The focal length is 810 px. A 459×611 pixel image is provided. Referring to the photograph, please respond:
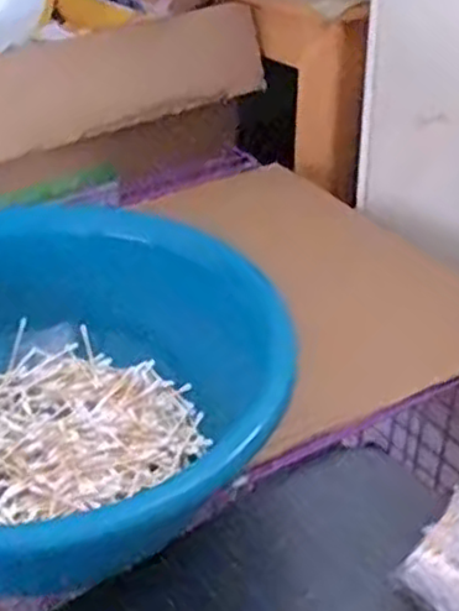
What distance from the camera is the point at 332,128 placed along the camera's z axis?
1229 mm

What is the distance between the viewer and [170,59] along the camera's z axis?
1.199 metres

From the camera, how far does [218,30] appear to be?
120.9 cm

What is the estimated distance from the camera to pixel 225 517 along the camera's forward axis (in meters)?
0.681

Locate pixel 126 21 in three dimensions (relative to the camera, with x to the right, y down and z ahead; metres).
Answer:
(-0.141, -0.391, 1.074)

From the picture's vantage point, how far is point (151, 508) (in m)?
0.507

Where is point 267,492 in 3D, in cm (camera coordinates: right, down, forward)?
(3.0, 15.6, 71.2)

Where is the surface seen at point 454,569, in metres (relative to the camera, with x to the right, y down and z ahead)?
(0.148, 0.175, 0.590)

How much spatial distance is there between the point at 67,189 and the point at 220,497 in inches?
22.65

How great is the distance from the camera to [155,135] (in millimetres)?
1141

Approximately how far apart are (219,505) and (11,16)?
642 millimetres

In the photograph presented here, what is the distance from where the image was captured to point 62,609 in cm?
61.8

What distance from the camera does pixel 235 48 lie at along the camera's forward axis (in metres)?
1.253

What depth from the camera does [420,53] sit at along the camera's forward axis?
3.057 feet
